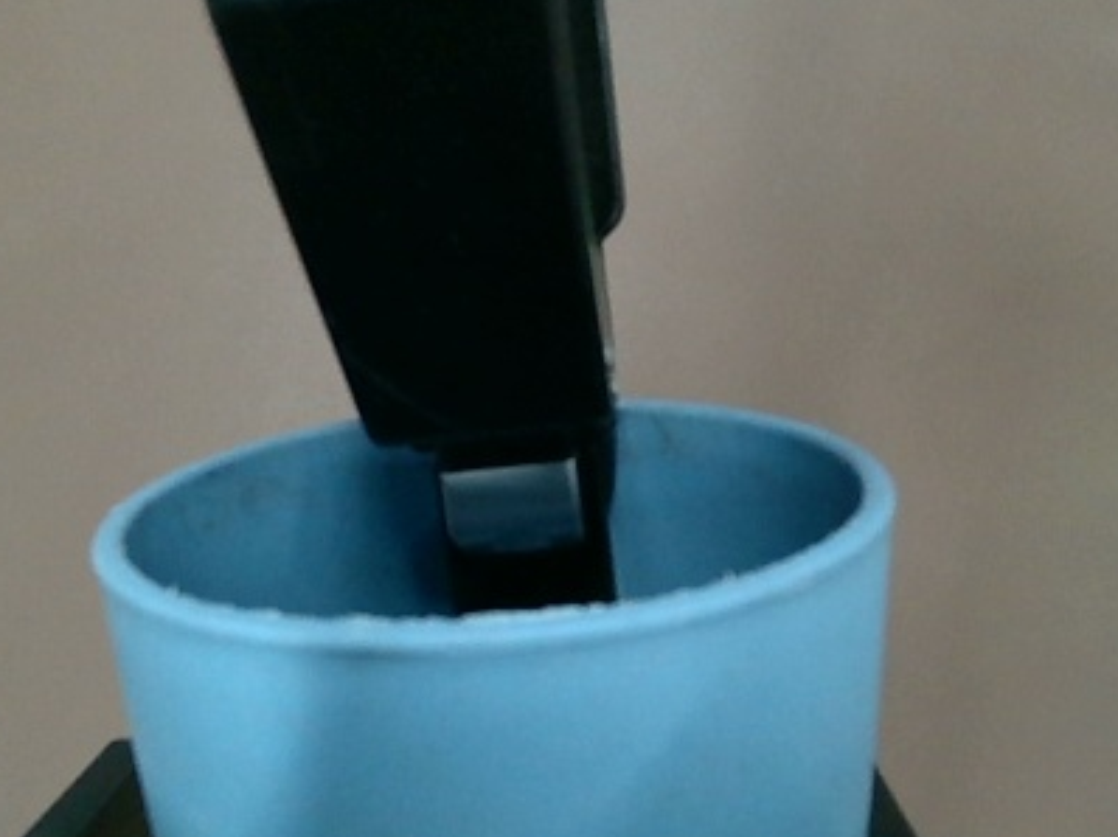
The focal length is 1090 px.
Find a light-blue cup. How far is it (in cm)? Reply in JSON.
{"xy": [532, 832], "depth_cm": 9.2}
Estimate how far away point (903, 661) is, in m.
0.587
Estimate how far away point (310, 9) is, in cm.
10.2
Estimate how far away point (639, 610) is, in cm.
9.0
